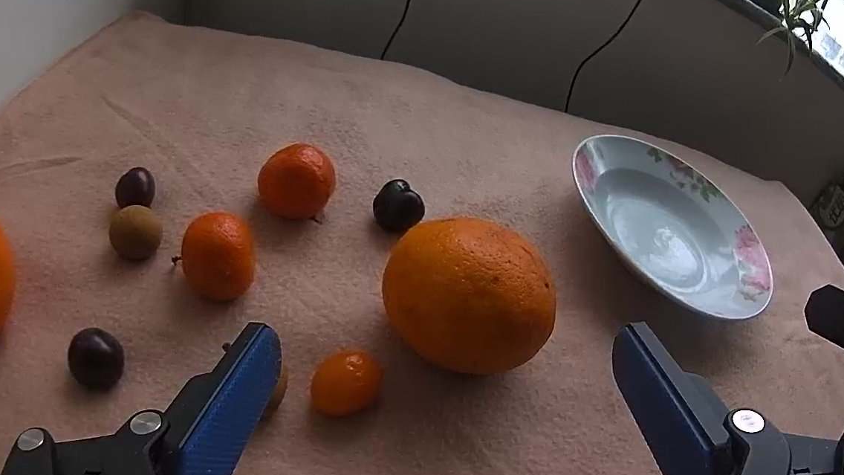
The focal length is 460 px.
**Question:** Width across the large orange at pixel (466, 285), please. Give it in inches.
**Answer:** Around 2.6 in, I'd say.

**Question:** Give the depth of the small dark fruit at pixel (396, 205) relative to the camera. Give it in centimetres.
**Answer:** 23.4 cm or so.

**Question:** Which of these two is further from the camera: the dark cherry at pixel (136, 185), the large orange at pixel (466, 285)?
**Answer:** The dark cherry is the farther one.

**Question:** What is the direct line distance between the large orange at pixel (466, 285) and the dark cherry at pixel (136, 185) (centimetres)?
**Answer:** They're about 16.6 cm apart.

